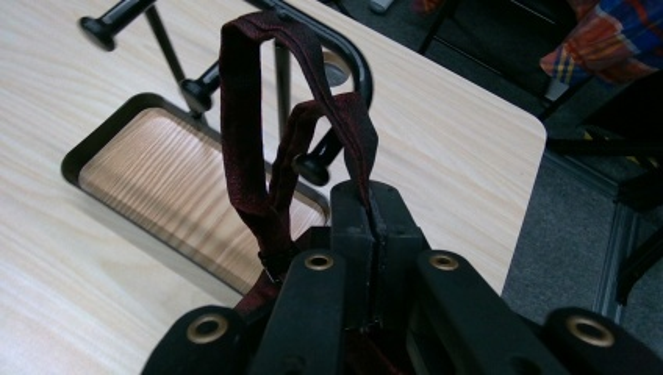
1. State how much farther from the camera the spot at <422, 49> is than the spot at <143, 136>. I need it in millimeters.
796
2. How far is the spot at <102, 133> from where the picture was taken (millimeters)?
279
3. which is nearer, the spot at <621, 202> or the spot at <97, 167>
spot at <97, 167>
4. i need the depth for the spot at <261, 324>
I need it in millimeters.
66
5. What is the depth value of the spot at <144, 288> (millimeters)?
259
